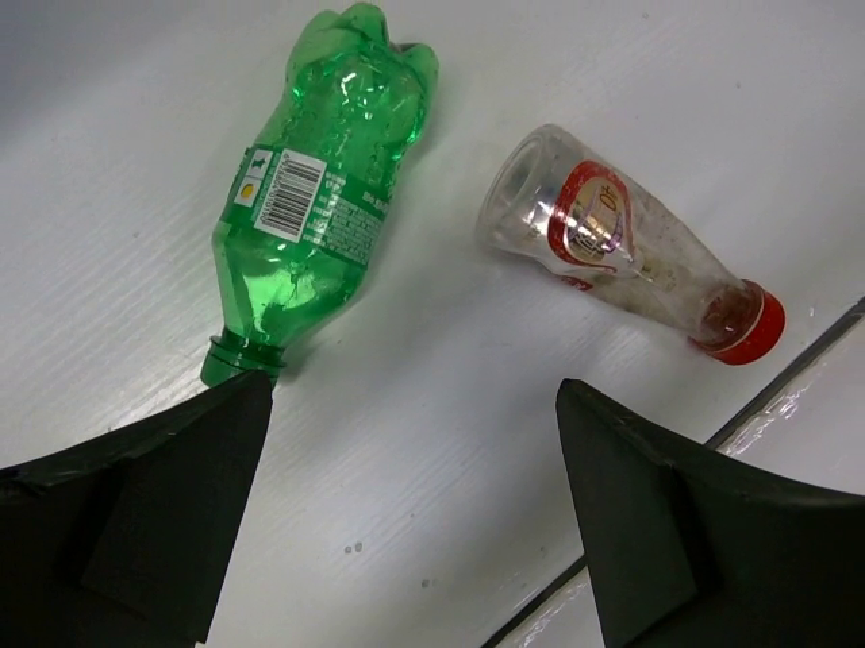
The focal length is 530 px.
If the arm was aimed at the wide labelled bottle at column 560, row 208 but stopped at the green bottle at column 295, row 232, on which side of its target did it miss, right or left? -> left
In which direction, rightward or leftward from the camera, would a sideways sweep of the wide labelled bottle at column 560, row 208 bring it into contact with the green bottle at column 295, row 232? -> leftward
